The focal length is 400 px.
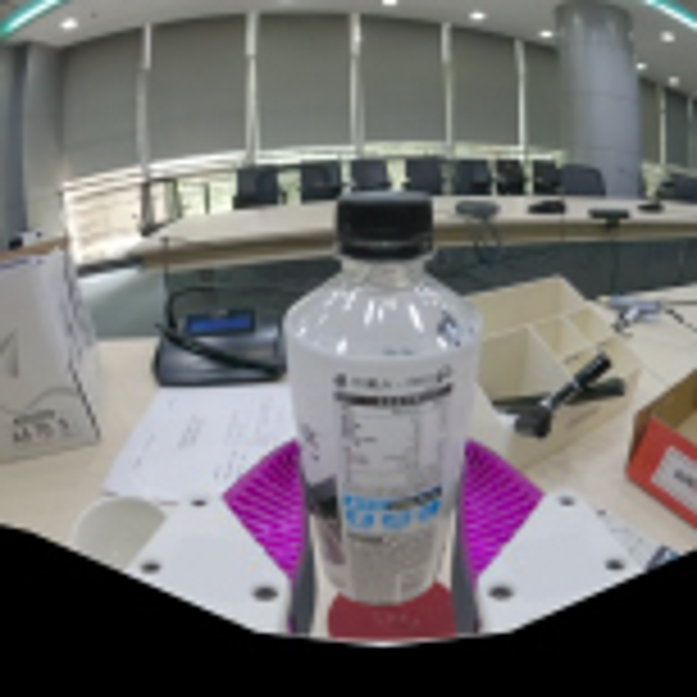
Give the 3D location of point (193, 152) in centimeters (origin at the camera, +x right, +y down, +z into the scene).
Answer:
(-196.2, -229.7, 417.9)

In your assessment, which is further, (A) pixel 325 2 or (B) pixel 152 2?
(A) pixel 325 2

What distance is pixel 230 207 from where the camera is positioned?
177.73 inches

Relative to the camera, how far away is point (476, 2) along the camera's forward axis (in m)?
3.140

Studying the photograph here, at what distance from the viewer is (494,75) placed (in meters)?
4.566

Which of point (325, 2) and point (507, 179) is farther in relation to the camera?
point (507, 179)

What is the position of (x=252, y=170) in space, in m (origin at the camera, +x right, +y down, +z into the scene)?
(-1.121, -1.954, 4.082)

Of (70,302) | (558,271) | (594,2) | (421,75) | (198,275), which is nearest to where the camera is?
(70,302)

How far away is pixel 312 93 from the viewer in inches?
165.74

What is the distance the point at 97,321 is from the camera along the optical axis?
2935 millimetres

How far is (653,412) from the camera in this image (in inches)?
11.76

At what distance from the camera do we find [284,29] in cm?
370.4

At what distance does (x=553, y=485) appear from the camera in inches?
12.57

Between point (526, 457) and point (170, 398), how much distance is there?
42.5 cm

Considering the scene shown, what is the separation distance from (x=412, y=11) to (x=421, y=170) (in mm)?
2216

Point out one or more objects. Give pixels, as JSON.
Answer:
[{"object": "table", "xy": [47, 489]}, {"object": "clear water bottle", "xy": [380, 416]}]

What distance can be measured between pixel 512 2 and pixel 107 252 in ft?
19.531

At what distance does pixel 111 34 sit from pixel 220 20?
1500mm
